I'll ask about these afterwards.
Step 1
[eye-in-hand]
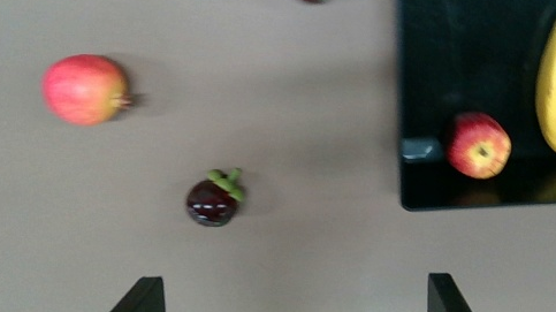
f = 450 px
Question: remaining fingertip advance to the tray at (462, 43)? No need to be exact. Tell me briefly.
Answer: About 351 mm along the axis.

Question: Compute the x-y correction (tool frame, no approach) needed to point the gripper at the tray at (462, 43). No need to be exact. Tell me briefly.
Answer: Shift it 162 mm right and 115 mm up.

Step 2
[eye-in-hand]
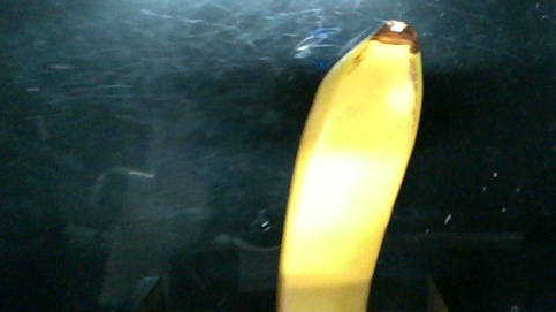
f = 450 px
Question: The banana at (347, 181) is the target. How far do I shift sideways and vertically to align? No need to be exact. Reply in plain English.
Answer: 17 mm right and 44 mm up to line up with the banana at (347, 181).

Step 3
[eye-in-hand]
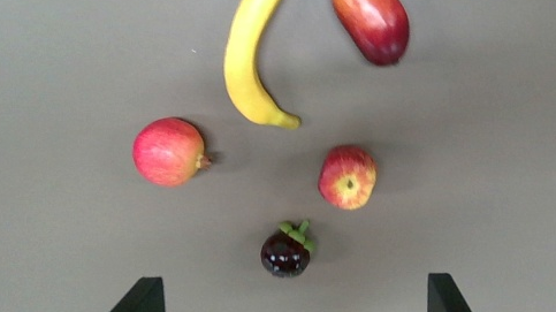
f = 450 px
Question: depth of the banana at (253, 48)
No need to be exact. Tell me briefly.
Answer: Maybe 491 mm.

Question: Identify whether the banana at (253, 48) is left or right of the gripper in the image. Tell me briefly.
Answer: It's left for the banana at (253, 48).

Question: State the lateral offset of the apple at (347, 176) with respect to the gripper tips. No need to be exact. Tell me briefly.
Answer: Estimate: 32 mm right.

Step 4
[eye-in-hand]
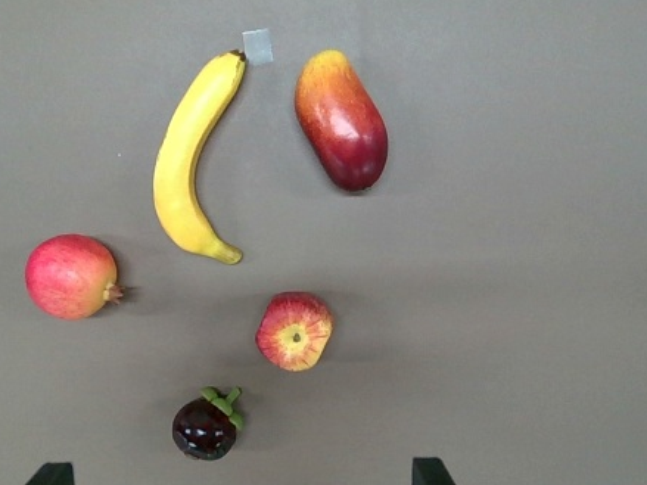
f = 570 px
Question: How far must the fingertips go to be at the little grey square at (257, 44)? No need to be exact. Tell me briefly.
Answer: I'd put it at 432 mm.

